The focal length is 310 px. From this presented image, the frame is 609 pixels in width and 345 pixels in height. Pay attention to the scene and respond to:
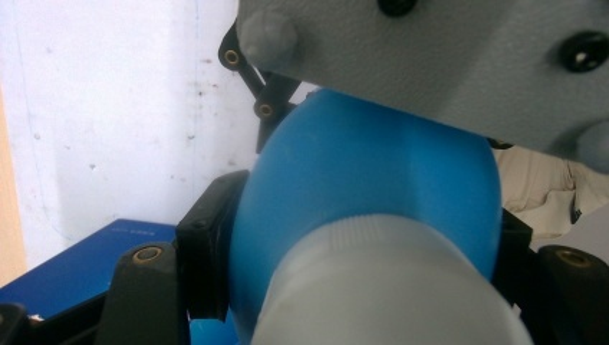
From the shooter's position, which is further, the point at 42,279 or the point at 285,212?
the point at 42,279

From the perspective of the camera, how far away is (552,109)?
0.046 m

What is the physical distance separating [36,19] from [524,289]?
0.424 meters

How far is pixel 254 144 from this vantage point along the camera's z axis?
318mm

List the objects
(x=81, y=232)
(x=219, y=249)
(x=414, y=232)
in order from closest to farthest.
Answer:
(x=414, y=232)
(x=219, y=249)
(x=81, y=232)

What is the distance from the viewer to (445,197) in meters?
0.065

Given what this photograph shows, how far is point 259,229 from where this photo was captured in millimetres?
72

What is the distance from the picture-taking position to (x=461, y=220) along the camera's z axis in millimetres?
66

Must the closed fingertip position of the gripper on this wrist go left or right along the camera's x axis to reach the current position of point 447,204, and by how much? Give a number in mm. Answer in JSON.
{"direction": "right", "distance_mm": 20}

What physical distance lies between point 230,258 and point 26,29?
37.4 centimetres

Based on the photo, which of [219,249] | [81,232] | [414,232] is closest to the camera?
[414,232]

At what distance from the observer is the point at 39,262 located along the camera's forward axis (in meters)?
0.348

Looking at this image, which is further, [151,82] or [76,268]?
[151,82]

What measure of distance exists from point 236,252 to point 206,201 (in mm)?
18

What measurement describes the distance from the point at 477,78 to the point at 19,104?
1.383 feet

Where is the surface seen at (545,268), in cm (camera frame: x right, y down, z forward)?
(5.1, 2.0, 6.6)

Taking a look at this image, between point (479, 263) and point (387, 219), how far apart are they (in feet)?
0.084

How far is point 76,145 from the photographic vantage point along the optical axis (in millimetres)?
323

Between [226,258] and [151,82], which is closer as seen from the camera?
[226,258]

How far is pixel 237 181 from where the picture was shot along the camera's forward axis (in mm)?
98

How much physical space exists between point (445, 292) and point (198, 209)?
0.201 ft

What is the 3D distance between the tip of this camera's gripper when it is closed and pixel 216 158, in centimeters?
23.2

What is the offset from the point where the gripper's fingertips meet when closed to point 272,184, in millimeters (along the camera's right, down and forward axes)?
(-17, -5, -41)

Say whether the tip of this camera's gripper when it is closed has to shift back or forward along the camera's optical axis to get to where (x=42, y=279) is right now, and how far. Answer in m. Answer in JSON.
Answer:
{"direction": "forward", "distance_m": 0.128}

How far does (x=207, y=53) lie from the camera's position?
0.302 metres

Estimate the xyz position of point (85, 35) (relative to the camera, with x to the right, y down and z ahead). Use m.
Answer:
(-0.215, -0.135, 0.302)

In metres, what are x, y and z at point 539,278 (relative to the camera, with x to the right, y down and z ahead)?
(0.051, 0.023, 0.067)
